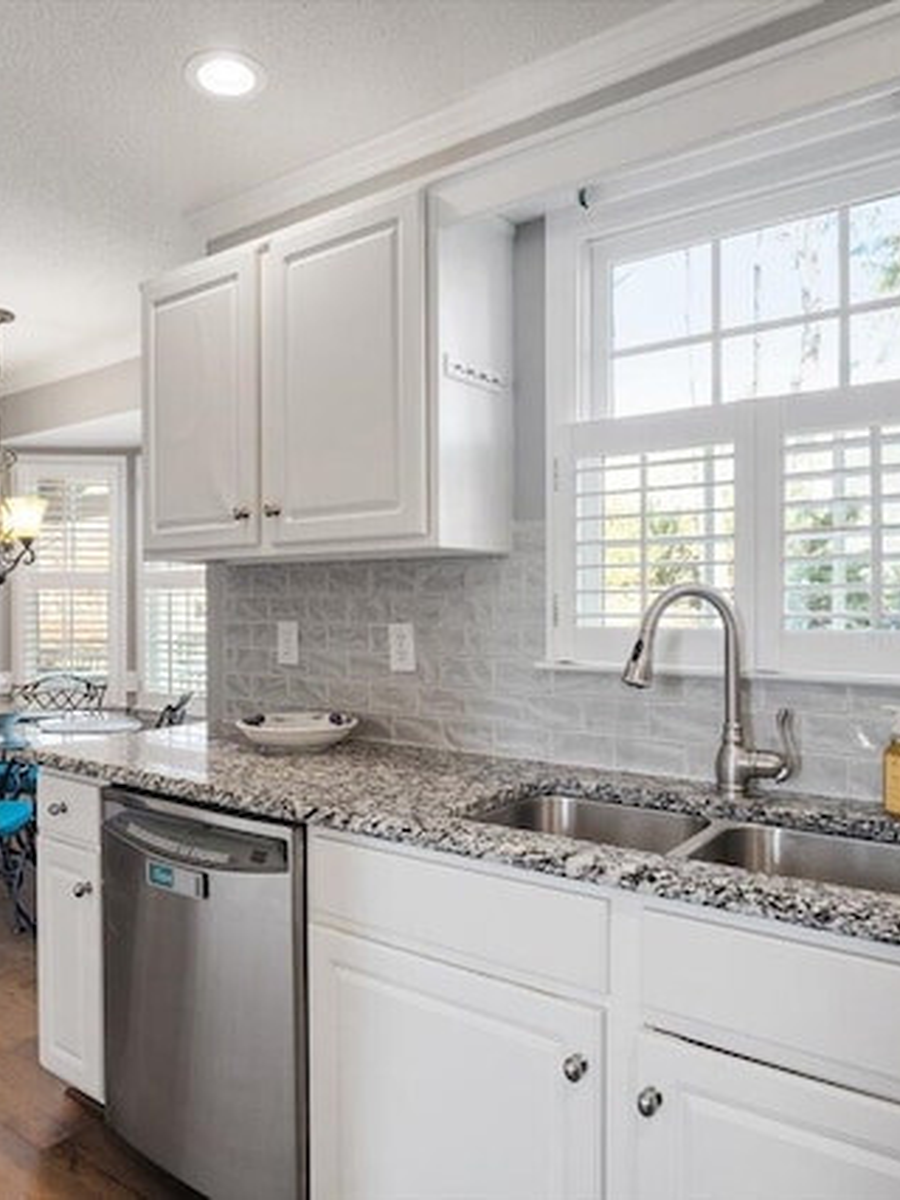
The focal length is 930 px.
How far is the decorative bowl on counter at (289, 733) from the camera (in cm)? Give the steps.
Edges: (235, 728), (357, 728)
Real span ≈ 30.4 cm
Apparent span = 357 − 235 = 122 px
Depth = focal length × real span / apparent span = 930 × 30.4 / 122 = 231.7 cm
